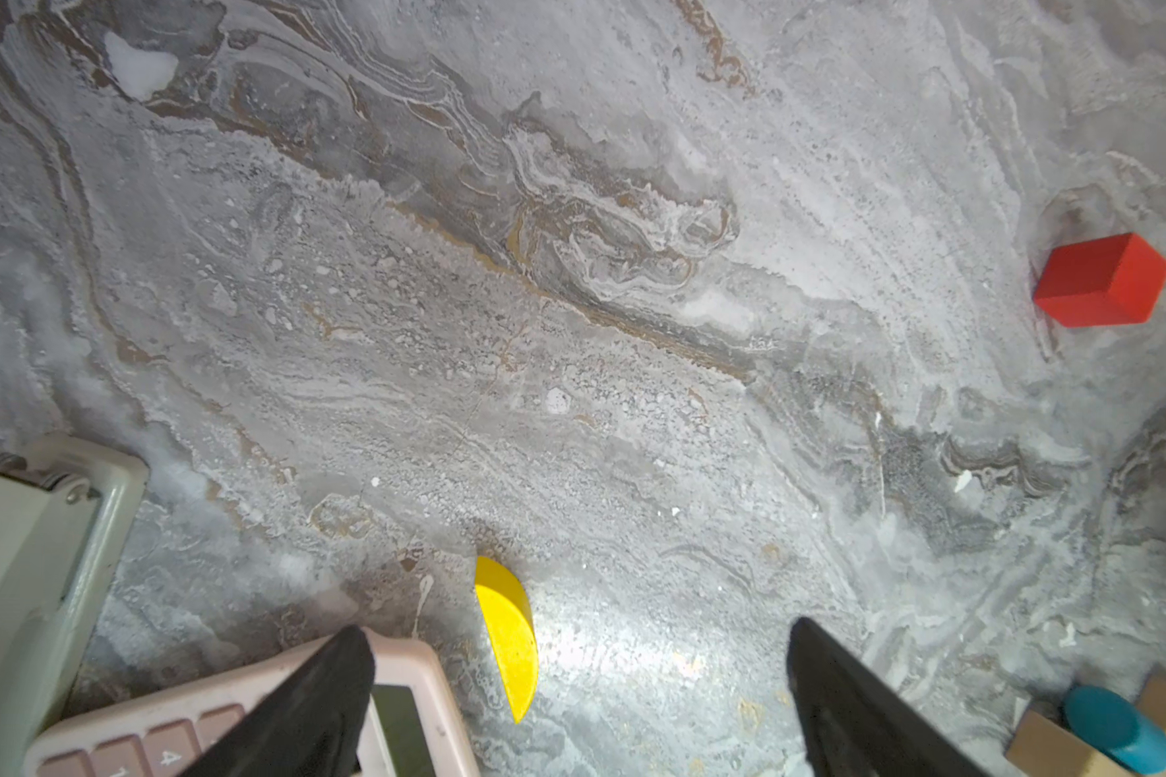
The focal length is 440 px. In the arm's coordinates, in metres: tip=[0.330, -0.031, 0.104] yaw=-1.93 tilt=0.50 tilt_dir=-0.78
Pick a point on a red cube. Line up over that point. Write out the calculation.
Red cube: at (1101, 281)
Where the gripper would land: (531, 518)
Offset right in the image ≈ 0.260 m
Offset up in the image ≈ 0.095 m
Image right, in the arm's axes = (cos(yaw), sin(yaw)) = (cos(-1.93), sin(-1.93)) = (-0.352, -0.936)
Image up, in the arm's axes = (-sin(yaw), cos(yaw)) = (0.936, -0.352)
Move = offset right × image right + offset up × image up = 0.260 × (-0.352, -0.936) + 0.095 × (0.936, -0.352) = (-0.003, -0.277) m
New position = tip + move = (0.330, -0.031) + (-0.003, -0.277) = (0.327, -0.308) m
Distance to move = √((-0.003)² + (-0.277)²) = 0.277 m
Lined up before the move (within 0.02 m)? 0.277 ≥ 0.02, so no
